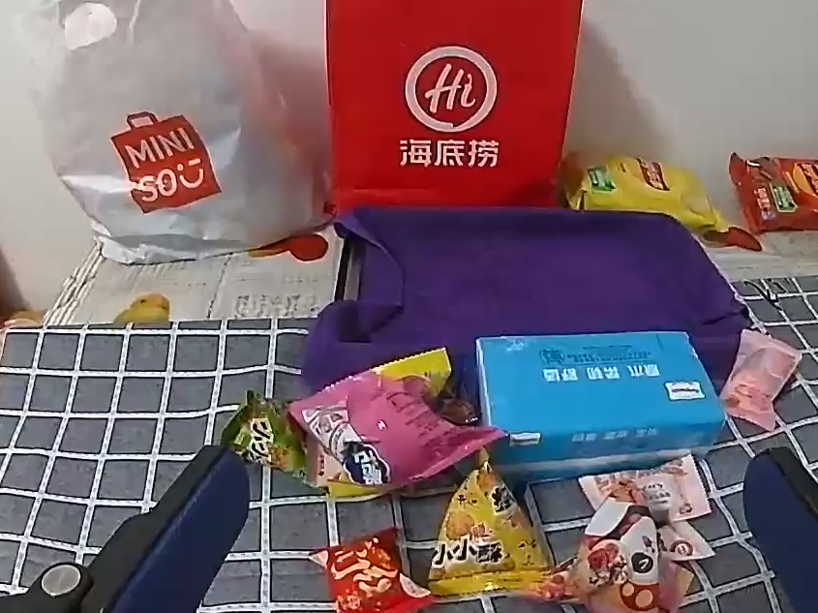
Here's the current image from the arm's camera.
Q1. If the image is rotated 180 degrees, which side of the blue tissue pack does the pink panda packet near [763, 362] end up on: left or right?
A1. left

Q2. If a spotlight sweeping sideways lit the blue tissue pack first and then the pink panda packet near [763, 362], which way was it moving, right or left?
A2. right

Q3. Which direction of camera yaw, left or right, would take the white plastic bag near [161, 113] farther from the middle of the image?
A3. right

